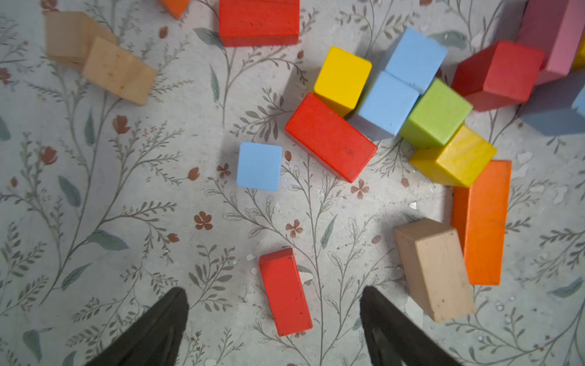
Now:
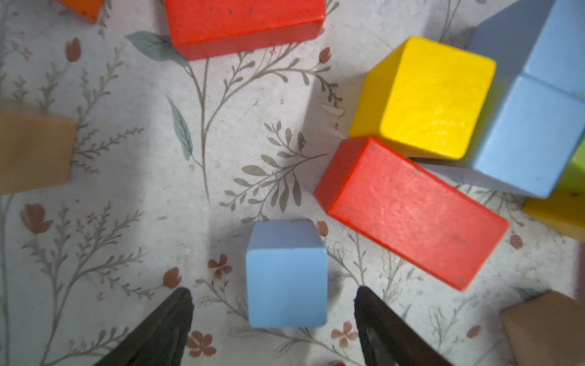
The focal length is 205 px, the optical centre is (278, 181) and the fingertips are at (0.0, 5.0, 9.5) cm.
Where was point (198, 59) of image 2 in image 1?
[230, 46]
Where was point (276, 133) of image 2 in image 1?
[268, 94]
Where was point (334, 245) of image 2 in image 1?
[294, 167]
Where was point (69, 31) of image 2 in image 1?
[163, 22]
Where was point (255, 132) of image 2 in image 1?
[256, 92]
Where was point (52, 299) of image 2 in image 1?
[119, 176]
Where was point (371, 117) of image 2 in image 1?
[313, 85]
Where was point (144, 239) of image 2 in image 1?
[181, 147]
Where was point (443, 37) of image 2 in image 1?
[367, 54]
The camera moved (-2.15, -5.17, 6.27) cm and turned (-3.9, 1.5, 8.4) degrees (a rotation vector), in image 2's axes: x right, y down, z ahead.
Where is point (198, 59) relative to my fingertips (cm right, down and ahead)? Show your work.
In image 1: (230, 46)
Lens distortion: small, but non-square pixels can throw off triangulation
Depth by eye ≈ 8.8 cm
Right of the camera ≈ -3.4 cm
Down from the camera ≈ -4.9 cm
From the fingertips = (right, down, depth) − fingertips = (-3.4, -4.9, 8.8) − (0.0, 5.0, 9.5) = (-3.4, -9.9, -0.7) cm
If I closed now, would that point be between the fingertips? no
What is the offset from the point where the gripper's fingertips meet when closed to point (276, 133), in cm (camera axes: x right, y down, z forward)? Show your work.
In image 1: (268, 94)
Lens distortion: small, but non-square pixels can throw off triangulation
Depth by eye ≈ 9.2 cm
Right of the camera ≈ -0.1 cm
Down from the camera ≈ -2.0 cm
From the fingertips = (right, down, depth) − fingertips = (-0.1, -2.0, 9.2) − (0.0, 5.0, 9.5) = (-0.1, -7.0, -0.3) cm
If I closed now, would that point be between the fingertips? no
